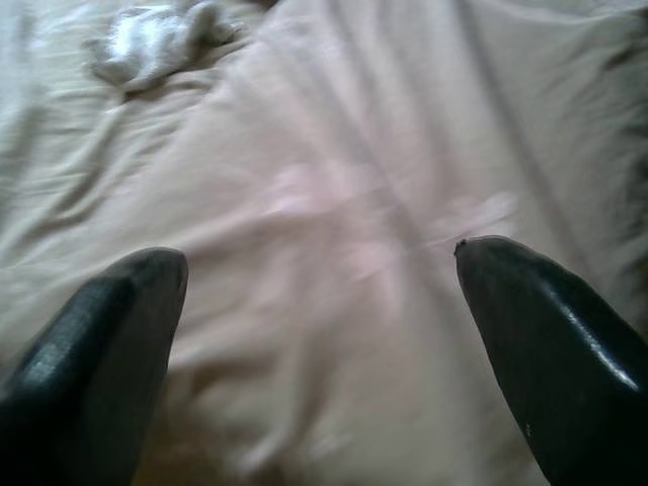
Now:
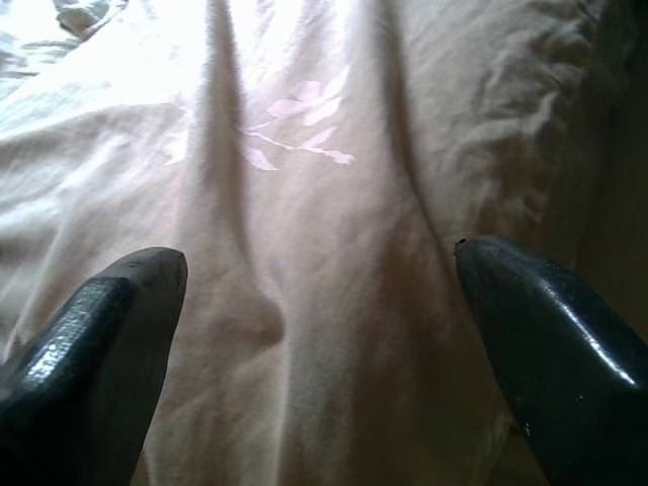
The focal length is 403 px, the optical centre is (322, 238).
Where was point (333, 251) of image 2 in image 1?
hidden
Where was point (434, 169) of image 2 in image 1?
[605, 287]
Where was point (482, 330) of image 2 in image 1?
on the gripper
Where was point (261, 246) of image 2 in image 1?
hidden
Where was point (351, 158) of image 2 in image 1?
hidden
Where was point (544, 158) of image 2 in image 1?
out of view
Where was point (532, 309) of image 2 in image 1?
on the gripper
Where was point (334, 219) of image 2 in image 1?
hidden
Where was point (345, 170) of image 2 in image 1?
hidden
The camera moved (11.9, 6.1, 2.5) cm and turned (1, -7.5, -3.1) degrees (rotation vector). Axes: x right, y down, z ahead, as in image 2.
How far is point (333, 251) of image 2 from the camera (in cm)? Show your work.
Match in image 1: hidden, so can't triangulate
Estimated depth: about 12.9 cm
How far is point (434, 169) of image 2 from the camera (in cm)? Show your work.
Match in image 1: (605, 287)
Lens distortion: small
Without the rotation = (605, 287) rotated by (-1, 7.5, 3.1) degrees = (689, 319)
Disparity in x = 689 - 434 = 255 px
Pixels from centre = 689 - 322 = 367 px
Depth = (focal length * move right - pixels from centre * move ahead) / disparity = (403 * 11.9 - 367 * 2.5) / 255 = (4795.7 - 917.5) / 255 = 3878.2 / 255 = 15.2 cm
